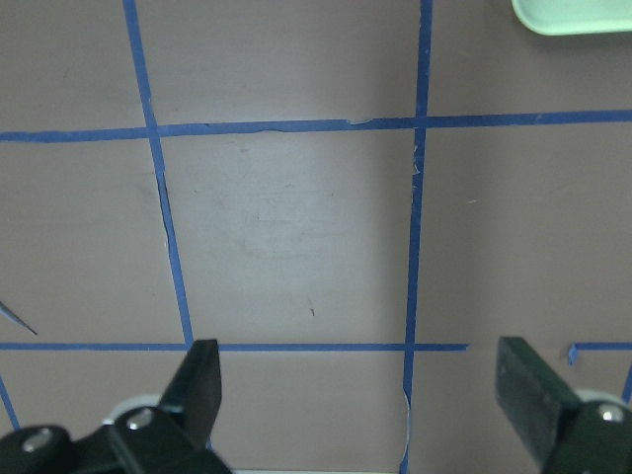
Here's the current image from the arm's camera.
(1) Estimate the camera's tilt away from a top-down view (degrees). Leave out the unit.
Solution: 23
